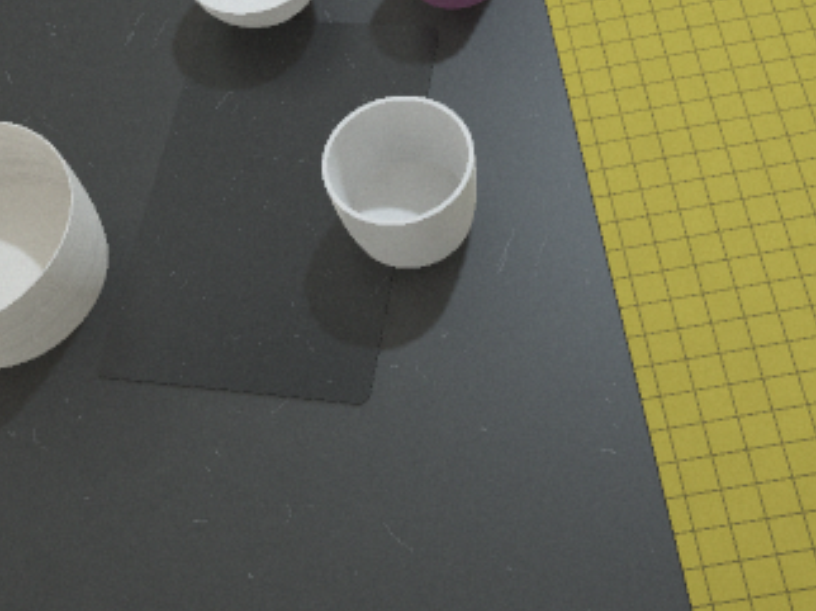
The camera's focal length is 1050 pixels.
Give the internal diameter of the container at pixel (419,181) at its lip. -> 0.11 m.
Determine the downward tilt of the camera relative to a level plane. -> 63 deg.
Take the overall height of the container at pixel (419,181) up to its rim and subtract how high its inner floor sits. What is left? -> 0.08 m.
